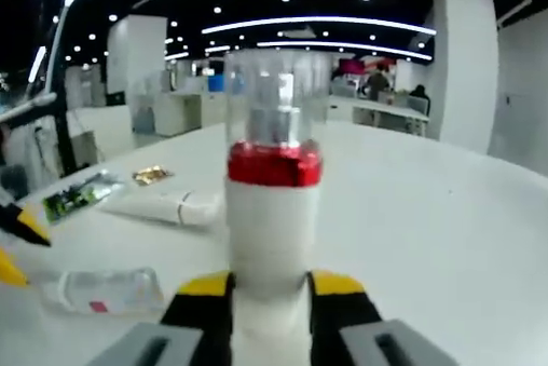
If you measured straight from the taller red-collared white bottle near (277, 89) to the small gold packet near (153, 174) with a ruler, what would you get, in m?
0.391 metres
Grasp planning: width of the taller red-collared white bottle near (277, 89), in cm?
3.5 centimetres
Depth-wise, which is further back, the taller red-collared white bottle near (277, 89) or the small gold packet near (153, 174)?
The small gold packet
